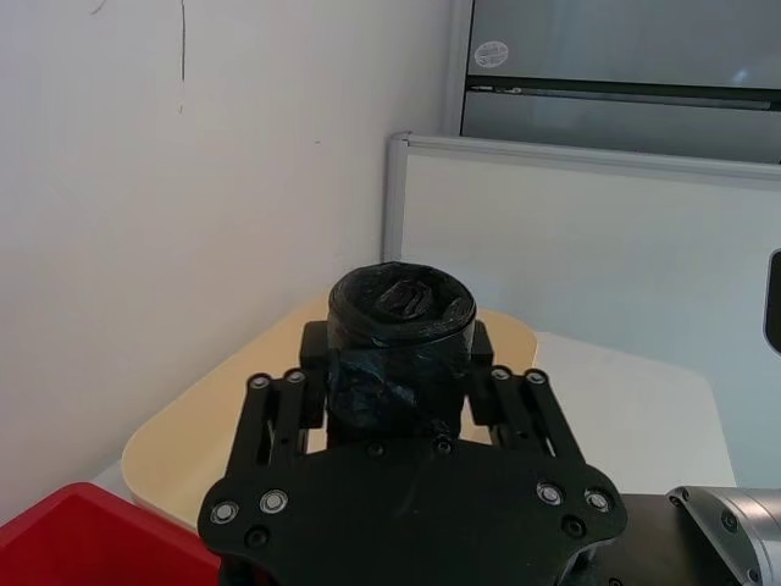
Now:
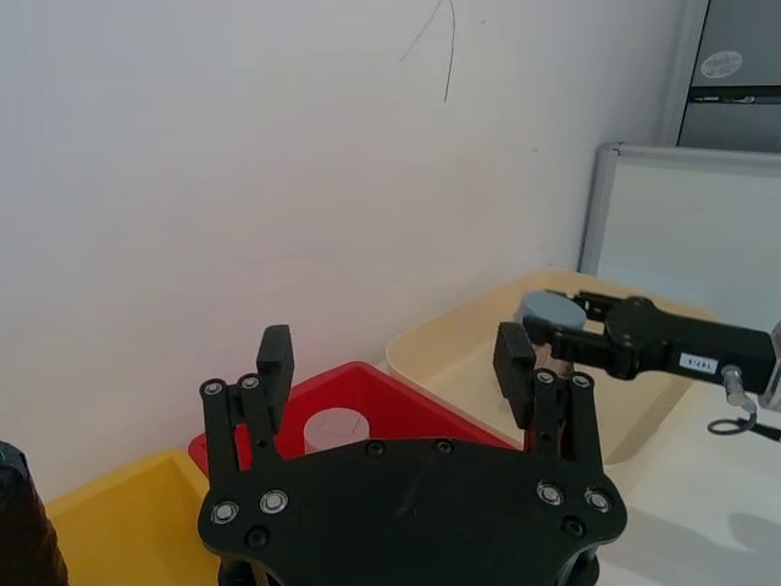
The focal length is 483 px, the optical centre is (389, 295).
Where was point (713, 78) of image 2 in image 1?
[485, 67]
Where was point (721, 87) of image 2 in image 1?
[493, 77]
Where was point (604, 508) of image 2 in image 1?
on the gripper
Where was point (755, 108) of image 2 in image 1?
[523, 98]
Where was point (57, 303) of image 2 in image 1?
out of view
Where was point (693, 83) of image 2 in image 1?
[469, 71]
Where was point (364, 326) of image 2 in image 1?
[91, 405]
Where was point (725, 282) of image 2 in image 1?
[518, 274]
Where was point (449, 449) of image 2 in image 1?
on the gripper
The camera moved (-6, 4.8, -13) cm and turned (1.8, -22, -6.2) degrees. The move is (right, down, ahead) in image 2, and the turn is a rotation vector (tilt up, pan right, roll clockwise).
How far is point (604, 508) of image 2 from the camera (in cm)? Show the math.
Match in image 1: it moves with the camera, so can't triangulate
Depth by eye ≈ 10.8 cm
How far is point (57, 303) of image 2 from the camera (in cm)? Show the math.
Match in image 1: out of view, so can't triangulate
Depth by eye ≈ 34.6 cm
